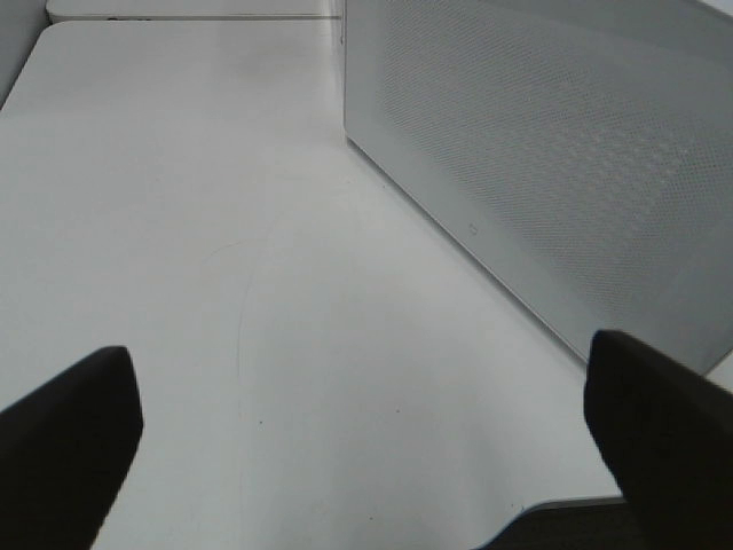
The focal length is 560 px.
* **range to the spot at pixel column 317, row 471:** 352 mm
* **the spot at pixel column 354, row 36 / the spot at pixel column 653, row 362 distance:** 404 mm
* **camera range to the spot at pixel column 493, row 44:** 334 mm
* **lens-to-spot at pixel column 360, row 297 distance:** 436 mm
* **the spot at pixel column 123, row 24 vs the spot at pixel column 237, row 329 closest:** the spot at pixel column 237, row 329
* **estimated 3D distance, the spot at pixel column 123, row 24 to the spot at pixel column 493, row 44:** 520 mm
* **nearer the camera, the spot at pixel column 354, row 36 or the spot at pixel column 653, row 362:** the spot at pixel column 653, row 362
* **distance between the spot at pixel column 237, row 329 and the spot at pixel column 317, row 471:** 120 mm
